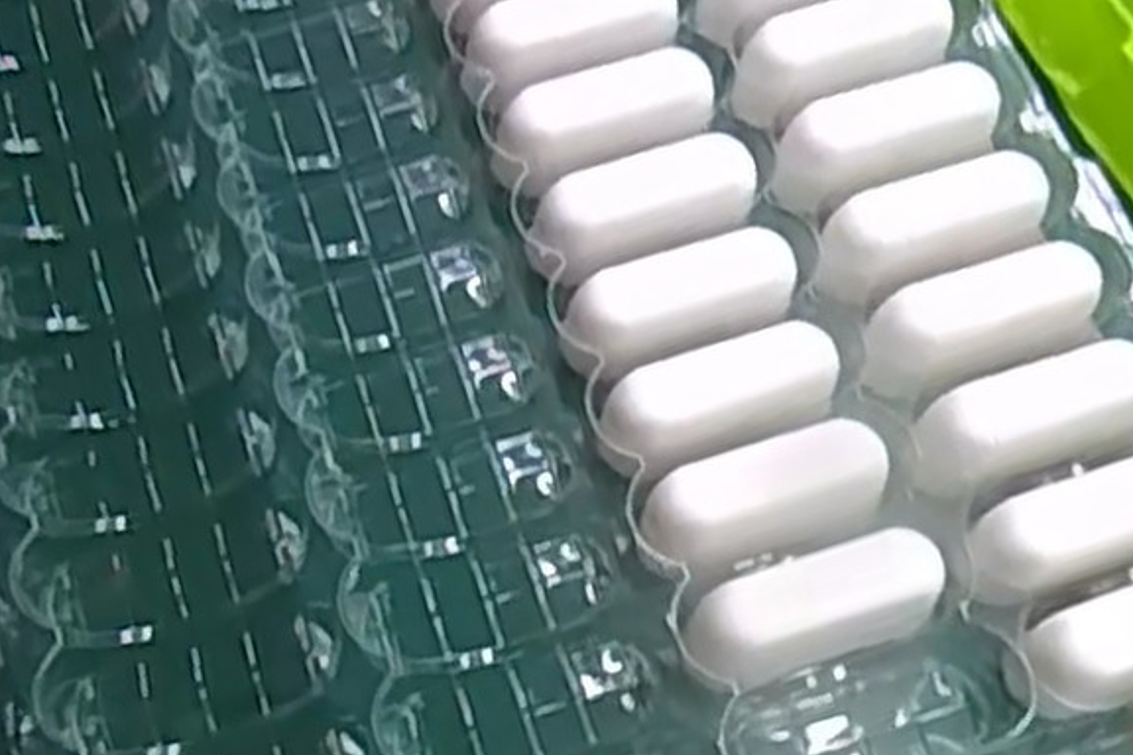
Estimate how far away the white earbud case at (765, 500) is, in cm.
36.3
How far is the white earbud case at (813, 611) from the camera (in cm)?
35.0
